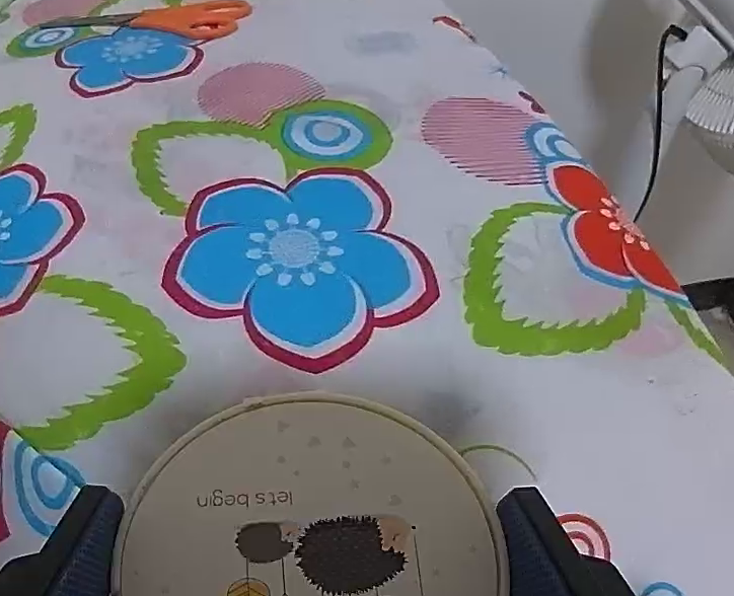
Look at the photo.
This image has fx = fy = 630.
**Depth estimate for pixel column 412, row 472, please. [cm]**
Roughly 11.7 centimeters

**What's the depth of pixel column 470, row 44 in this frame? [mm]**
Roughly 306 millimeters

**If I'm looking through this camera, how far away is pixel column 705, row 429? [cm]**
Roughly 15.9 centimeters

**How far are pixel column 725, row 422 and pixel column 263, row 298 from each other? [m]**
Roughly 0.143 meters

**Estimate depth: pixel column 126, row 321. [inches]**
Roughly 6.6 inches

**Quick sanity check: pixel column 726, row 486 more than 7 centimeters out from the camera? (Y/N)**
Y

